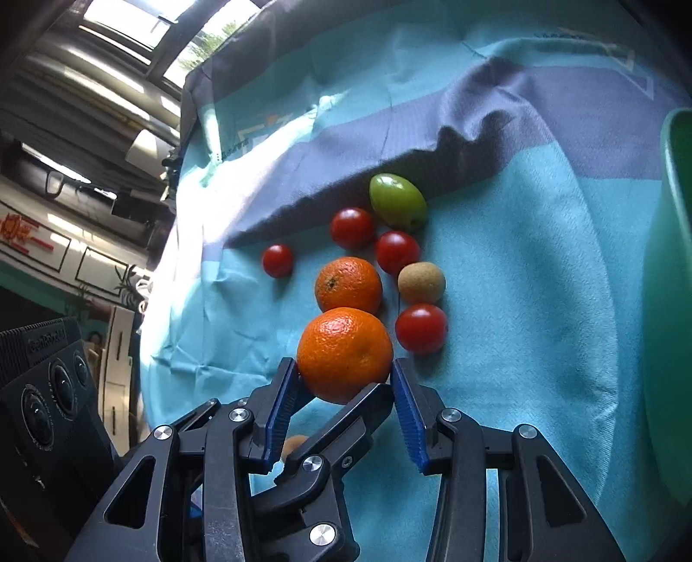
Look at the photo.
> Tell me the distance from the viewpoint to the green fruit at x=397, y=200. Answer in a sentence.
The green fruit at x=397, y=200 has a depth from the camera of 6.2 inches.
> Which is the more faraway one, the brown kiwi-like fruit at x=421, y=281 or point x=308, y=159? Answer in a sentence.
Checking the brown kiwi-like fruit at x=421, y=281 against point x=308, y=159, the farther from the camera turns out to be point x=308, y=159.
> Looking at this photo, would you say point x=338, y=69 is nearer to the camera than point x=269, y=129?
Yes.
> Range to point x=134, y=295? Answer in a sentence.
The camera sees point x=134, y=295 at a depth of 67.5 inches.
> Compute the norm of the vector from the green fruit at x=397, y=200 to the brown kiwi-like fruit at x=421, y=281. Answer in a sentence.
Measured in 3D, the distance from the green fruit at x=397, y=200 to the brown kiwi-like fruit at x=421, y=281 is 2.2 inches.
